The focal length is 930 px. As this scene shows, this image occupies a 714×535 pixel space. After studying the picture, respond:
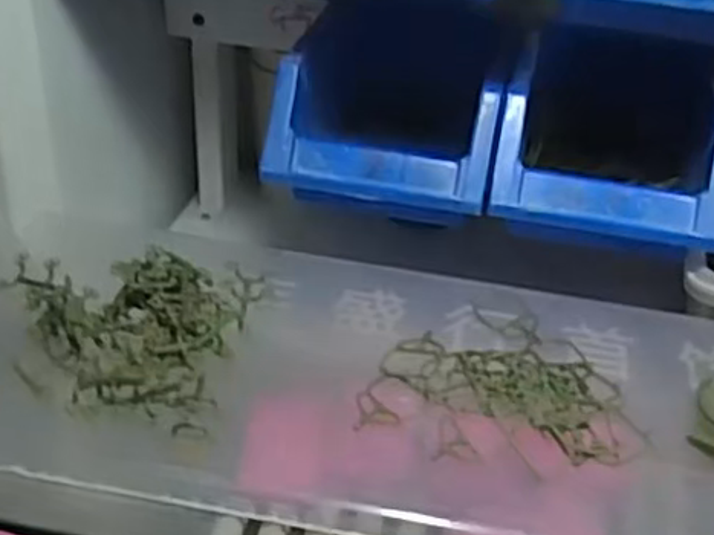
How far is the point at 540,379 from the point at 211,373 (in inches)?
5.89

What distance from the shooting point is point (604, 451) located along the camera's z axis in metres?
0.394

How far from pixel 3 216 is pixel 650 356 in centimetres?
38.1

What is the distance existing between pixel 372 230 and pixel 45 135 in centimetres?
31.1

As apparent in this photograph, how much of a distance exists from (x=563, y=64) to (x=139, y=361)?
31.2 cm

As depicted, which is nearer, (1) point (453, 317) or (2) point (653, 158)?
(1) point (453, 317)

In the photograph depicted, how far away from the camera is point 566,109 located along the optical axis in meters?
0.567

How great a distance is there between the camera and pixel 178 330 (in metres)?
0.426

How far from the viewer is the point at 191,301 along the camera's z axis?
44.0 centimetres

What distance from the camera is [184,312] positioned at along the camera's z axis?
43.5cm

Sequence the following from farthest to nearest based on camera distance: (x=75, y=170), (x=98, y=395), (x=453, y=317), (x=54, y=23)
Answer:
(x=75, y=170), (x=54, y=23), (x=453, y=317), (x=98, y=395)

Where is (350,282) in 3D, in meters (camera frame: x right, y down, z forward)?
(-0.003, 0.008, 0.484)

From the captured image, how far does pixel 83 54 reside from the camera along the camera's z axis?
1.903 ft

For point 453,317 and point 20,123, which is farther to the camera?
point 20,123

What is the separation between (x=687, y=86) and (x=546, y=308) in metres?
0.176

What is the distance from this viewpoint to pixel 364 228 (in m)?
0.797

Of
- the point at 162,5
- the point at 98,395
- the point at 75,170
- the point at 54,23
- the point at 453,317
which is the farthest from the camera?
the point at 162,5

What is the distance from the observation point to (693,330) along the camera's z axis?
18.51 inches

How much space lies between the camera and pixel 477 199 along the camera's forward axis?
1.618 ft

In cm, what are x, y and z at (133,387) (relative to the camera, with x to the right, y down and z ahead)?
(-9.8, 5.3, 41.3)

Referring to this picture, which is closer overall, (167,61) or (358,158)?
(358,158)

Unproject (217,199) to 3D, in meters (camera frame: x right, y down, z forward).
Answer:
(-0.111, -0.054, 0.752)

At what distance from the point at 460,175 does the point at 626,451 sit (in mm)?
176
